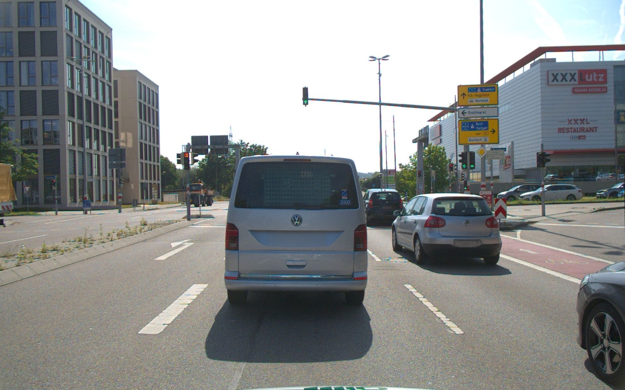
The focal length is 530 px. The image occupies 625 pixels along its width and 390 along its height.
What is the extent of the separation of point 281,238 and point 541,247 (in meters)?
10.2

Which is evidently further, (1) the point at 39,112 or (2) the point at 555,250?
(1) the point at 39,112

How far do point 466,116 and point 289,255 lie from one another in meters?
21.7

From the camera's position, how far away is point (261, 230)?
6.22 m

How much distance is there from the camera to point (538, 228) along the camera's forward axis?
1981 cm

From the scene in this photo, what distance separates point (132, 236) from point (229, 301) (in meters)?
9.89

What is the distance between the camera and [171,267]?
34.3 ft

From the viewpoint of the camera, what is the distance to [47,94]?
65907mm

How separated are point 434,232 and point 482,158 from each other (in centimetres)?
1874

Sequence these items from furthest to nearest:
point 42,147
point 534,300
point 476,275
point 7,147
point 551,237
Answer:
point 42,147 > point 7,147 > point 551,237 > point 476,275 > point 534,300

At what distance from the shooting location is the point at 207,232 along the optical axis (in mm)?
18643

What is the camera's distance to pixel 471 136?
25978 mm

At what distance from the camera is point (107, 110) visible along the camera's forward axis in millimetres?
79856

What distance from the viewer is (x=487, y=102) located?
84.8 ft

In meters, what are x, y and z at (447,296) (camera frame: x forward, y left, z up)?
(7.72, -1.91, -1.47)

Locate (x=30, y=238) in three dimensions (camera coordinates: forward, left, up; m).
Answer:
(18.55, 10.14, -1.58)

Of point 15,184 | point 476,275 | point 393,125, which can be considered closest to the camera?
point 476,275

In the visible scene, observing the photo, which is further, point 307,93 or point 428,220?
point 307,93

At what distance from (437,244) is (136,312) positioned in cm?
602

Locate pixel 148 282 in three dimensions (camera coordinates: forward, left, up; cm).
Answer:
(866, 279, -143)

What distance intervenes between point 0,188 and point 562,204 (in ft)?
104

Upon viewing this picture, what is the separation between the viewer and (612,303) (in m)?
4.35
